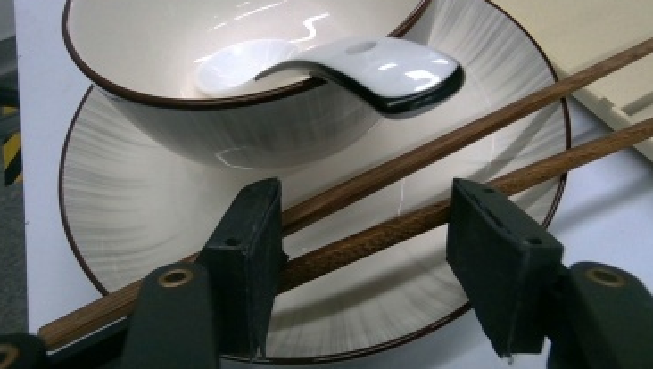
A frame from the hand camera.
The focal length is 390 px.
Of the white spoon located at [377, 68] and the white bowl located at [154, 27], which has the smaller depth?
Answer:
the white spoon
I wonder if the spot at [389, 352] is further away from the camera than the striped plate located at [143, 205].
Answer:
no
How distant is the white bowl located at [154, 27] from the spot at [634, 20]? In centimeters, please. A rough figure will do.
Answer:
22 centimeters
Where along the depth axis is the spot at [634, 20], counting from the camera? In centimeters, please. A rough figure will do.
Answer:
18 centimeters
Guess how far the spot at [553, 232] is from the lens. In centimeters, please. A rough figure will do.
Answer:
14 centimeters
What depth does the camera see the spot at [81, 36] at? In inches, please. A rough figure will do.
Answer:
4 inches
